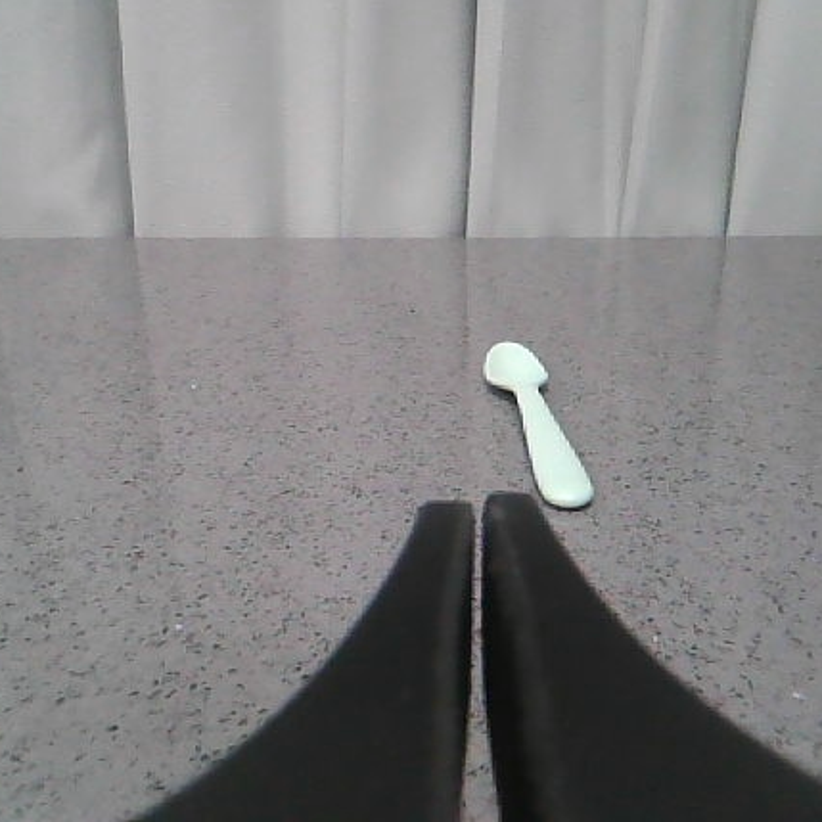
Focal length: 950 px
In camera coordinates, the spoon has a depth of 49.7 cm.
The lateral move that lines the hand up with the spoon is 2.8 cm right.
